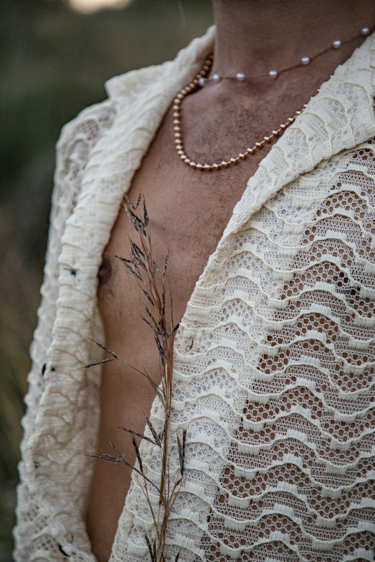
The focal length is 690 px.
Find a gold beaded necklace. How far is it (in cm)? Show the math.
Pixel: (233, 158)
Edge pixels: (174, 116), (269, 142)
Size in pixels = √((269 − 174)² + (142 − 116)²) = 98 px
Actual size ≈ 7.8 cm
Distance from the camera = focal length × actual size ÷ size in pixels = 690 × 7.8 ÷ 98 = 54.9 cm
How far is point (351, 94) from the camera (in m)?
0.465
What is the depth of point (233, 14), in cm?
52.6
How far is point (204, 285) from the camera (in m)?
0.470
